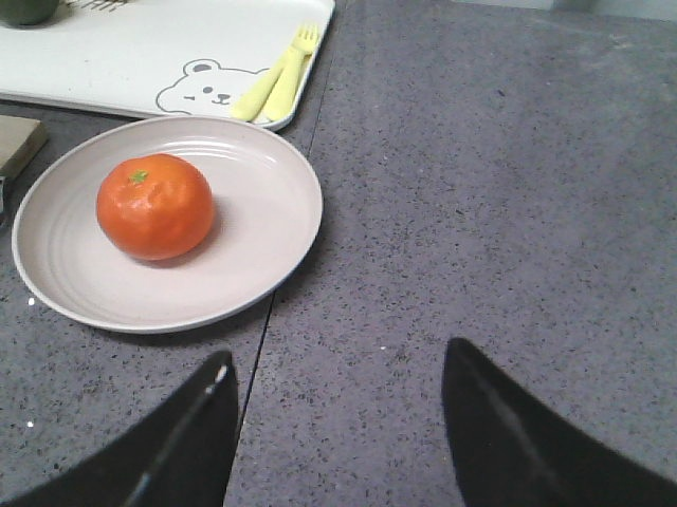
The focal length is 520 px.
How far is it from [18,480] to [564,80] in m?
0.535

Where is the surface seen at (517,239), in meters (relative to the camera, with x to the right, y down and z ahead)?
(0.125, -0.002, 0.370)

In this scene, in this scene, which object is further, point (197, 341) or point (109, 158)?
point (109, 158)

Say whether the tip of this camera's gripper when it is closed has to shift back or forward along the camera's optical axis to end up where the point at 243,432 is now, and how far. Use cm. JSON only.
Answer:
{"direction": "forward", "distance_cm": 15.7}

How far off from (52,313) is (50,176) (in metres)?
0.106

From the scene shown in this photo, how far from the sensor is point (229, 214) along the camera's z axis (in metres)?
0.380

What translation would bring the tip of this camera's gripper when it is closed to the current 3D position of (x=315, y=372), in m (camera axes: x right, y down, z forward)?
(-0.016, 0.043, 0.181)

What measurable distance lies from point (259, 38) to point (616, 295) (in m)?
0.432

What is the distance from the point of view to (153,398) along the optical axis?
28.7 cm

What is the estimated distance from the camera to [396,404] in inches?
11.23

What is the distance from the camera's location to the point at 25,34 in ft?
1.848

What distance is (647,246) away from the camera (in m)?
0.367

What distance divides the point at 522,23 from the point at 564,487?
0.628 m

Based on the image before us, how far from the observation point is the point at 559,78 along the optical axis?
1.697 feet

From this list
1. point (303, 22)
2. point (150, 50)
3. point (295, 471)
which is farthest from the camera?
point (303, 22)

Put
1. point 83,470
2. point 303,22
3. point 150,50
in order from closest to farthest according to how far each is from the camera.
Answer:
point 83,470
point 150,50
point 303,22

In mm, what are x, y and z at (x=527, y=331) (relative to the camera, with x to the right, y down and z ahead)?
(113, 54, 318)

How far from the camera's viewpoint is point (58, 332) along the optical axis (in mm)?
316

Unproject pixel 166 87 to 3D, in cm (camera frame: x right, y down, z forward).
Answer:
(-16.7, -14.8, 49.7)

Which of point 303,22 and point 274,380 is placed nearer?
point 274,380

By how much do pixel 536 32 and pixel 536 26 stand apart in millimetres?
12

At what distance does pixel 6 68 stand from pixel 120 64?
0.359 feet

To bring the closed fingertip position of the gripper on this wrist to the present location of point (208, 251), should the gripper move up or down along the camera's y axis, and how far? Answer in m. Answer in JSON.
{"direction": "up", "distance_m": 0.025}

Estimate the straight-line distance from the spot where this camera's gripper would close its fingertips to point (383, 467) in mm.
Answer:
168

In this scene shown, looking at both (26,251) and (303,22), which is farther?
(303,22)

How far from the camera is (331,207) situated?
0.391 m

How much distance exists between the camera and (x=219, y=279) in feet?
1.116
